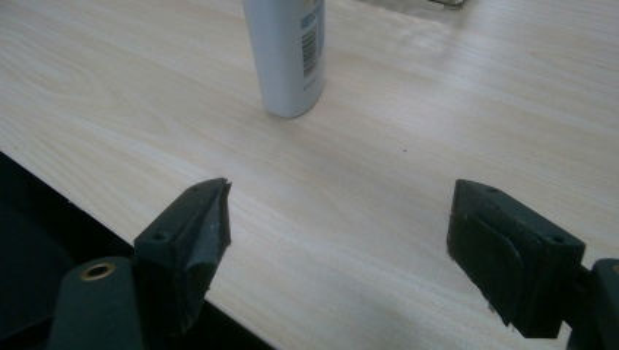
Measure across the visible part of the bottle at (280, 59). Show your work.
True size ≈ 4.0 cm
Opposite edges: (254, 59), (323, 59)
Size in pixels = 323 - 254 = 69 px
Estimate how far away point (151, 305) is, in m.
0.067
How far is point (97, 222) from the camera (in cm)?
16.9
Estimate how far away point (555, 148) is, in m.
0.181
